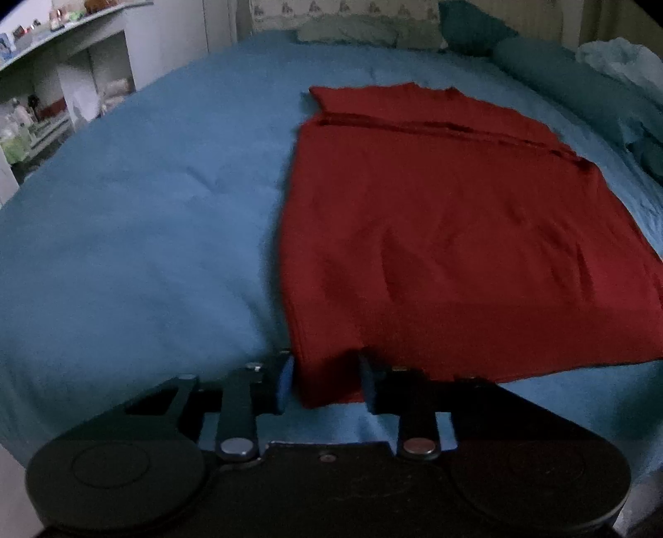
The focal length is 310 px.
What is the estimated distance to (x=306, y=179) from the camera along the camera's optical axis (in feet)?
0.813

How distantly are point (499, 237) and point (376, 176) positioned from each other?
118 millimetres

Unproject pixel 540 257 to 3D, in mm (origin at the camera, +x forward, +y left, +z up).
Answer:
(200, -167, 22)

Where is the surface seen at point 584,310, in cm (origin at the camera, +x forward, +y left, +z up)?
(16.7, -18.8, -1.9)

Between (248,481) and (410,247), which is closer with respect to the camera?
(248,481)

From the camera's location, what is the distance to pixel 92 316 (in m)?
0.160

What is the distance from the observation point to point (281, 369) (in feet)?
0.357

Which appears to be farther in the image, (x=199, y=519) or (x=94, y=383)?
(x=94, y=383)

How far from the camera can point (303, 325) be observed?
6.25 inches

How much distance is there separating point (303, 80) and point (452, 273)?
521 mm

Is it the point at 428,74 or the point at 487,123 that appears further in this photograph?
the point at 428,74

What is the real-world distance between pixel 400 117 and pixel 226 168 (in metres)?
0.239

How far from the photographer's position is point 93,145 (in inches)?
13.56

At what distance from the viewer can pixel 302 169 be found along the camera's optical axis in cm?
25.8

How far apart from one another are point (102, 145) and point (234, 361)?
1.460ft

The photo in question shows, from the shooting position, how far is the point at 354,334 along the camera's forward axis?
157 millimetres

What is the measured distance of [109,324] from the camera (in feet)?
0.515

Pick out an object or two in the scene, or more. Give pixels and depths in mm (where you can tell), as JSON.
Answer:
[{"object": "blue bed sheet", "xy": [137, 231], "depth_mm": 209}, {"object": "rolled teal blanket", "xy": [571, 86]}, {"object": "red garment", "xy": [448, 231], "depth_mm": 213}]
